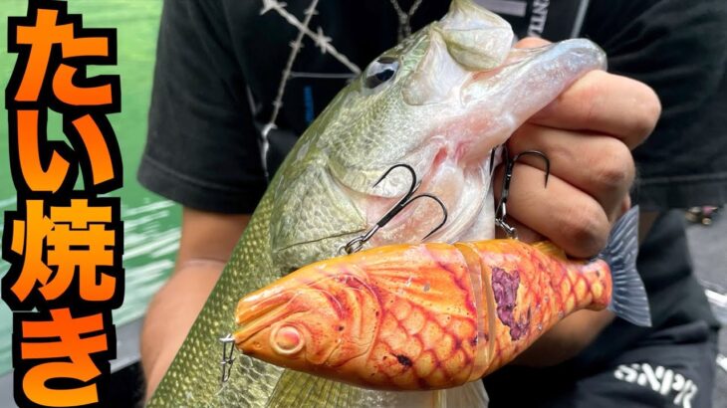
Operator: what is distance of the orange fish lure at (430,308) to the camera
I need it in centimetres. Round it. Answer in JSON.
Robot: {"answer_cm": 44}
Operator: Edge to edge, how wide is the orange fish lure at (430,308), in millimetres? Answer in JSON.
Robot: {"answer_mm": 62}
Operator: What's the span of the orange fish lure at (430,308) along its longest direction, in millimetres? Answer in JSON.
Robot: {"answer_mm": 180}
